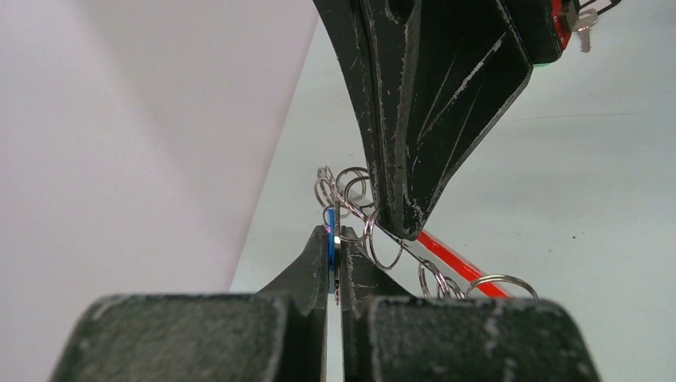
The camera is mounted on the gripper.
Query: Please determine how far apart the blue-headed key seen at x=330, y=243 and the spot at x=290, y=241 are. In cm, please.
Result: roughly 51.1 cm
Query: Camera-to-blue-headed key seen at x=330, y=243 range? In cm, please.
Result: roughly 11.8 cm
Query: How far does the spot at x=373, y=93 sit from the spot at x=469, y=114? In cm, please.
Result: roughly 3.8 cm
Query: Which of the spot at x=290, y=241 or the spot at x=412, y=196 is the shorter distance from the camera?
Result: the spot at x=412, y=196
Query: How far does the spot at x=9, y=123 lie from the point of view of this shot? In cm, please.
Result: roughly 46.4 cm
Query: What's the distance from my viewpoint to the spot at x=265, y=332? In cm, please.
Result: roughly 3.3 cm
